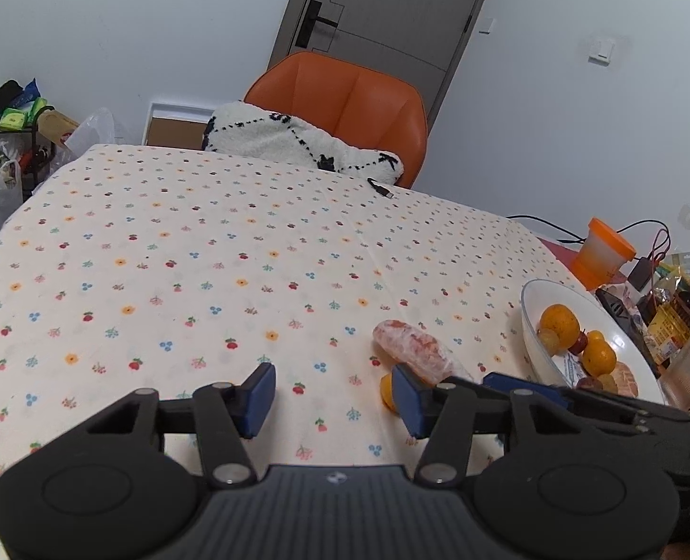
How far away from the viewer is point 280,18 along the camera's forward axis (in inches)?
47.20

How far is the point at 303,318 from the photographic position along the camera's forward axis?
0.743 ft

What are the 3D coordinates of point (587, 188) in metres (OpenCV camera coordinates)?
(0.771, -0.295, 0.899)

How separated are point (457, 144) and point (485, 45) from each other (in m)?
0.541

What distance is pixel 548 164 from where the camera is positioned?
3.432ft

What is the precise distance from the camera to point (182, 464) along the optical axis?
0.412ft

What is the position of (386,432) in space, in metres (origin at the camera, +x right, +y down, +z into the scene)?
(0.023, 0.082, 0.176)

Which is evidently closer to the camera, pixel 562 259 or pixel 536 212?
pixel 562 259

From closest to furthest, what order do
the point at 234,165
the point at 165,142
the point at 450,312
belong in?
the point at 450,312
the point at 234,165
the point at 165,142

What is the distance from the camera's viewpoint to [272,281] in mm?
246

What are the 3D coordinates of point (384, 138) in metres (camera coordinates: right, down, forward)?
(0.102, -0.359, 0.845)

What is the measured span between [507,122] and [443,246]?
3.804 ft

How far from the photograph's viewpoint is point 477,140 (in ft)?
4.544

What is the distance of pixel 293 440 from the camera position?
0.156 meters

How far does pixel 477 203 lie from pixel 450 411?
144.3 centimetres

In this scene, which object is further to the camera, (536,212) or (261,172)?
(536,212)

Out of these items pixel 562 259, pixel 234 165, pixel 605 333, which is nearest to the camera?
pixel 605 333

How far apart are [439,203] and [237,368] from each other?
43.5 cm

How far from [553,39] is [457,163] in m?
0.751

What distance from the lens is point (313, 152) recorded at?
767mm

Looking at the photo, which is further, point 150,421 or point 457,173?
point 457,173

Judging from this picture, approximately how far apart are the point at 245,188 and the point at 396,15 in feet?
4.945

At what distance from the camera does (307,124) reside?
765mm
